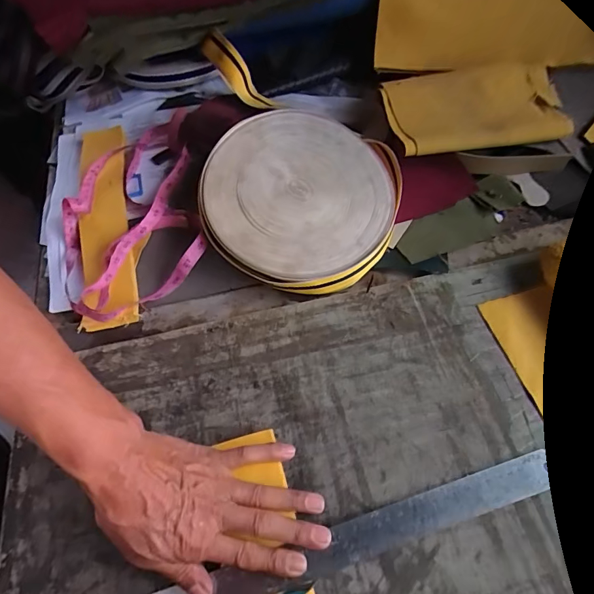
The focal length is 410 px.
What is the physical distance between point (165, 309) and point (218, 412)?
0.14m

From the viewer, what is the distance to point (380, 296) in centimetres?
43.7

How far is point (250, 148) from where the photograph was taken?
0.47 meters

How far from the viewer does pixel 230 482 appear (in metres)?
0.32

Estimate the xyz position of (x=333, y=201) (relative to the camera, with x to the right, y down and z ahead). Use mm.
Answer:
(41, -107, 461)

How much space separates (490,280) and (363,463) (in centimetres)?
24.0

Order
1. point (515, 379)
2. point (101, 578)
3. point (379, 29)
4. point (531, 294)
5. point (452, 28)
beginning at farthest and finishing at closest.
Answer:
point (452, 28) > point (379, 29) > point (531, 294) > point (515, 379) > point (101, 578)

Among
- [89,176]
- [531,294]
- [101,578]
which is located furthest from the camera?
[89,176]

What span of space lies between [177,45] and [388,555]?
64.8 cm

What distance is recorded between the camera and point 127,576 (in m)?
0.31

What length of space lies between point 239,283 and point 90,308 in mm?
155

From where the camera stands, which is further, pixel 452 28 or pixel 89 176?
pixel 452 28

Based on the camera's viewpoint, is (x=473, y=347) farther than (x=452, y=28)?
No

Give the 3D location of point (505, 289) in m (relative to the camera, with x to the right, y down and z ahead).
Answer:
(0.222, -0.008, 0.438)

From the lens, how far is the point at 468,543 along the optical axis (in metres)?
0.32

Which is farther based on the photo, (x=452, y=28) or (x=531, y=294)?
(x=452, y=28)

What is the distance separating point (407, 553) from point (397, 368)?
0.15m

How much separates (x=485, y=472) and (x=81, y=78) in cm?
73.5

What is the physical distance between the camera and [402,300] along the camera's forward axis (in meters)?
0.43

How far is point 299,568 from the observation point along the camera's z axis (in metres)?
0.30

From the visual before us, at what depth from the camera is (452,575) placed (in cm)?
30.9

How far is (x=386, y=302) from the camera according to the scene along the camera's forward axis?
0.43 m

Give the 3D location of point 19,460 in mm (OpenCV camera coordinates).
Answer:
(-244, 144, 361)
